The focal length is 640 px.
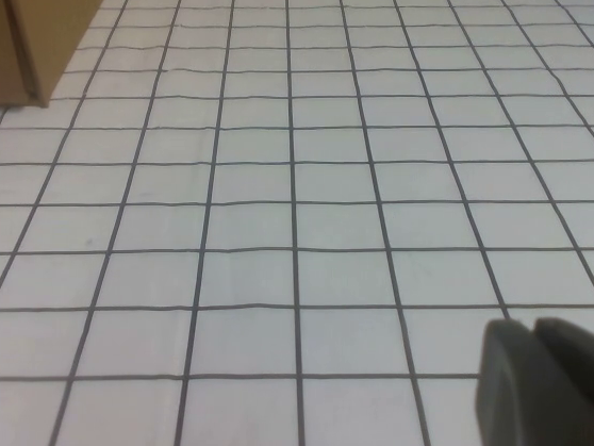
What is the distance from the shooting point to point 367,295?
29.6cm

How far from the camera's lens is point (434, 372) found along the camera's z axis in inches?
10.40

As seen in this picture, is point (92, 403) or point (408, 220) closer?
point (92, 403)

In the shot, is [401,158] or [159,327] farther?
[401,158]

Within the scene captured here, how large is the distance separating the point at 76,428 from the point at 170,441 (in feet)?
0.124

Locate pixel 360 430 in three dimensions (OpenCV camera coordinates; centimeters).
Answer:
(2.4, 7.9, 24.4)

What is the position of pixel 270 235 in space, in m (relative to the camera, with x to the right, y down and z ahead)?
(-0.013, 0.007, 0.329)

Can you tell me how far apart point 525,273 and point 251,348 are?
0.134 meters

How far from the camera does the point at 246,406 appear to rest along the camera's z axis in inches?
9.93

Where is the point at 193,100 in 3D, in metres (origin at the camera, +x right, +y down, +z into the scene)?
(-0.070, -0.082, 0.434)

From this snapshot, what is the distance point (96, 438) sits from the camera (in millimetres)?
242

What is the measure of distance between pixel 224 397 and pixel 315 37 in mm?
329

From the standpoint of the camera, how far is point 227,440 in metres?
0.241

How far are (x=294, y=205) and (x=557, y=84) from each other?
215 mm

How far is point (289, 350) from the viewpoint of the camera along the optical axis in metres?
0.273

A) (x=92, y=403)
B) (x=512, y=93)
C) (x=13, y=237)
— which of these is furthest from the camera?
(x=512, y=93)

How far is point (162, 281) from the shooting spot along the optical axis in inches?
12.01

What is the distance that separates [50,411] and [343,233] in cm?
16.0

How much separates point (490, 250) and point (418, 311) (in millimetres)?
56

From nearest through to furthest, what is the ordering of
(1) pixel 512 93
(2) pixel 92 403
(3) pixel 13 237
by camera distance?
(2) pixel 92 403
(3) pixel 13 237
(1) pixel 512 93

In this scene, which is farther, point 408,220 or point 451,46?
point 451,46

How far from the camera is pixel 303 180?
0.364m

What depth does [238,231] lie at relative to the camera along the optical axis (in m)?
0.331
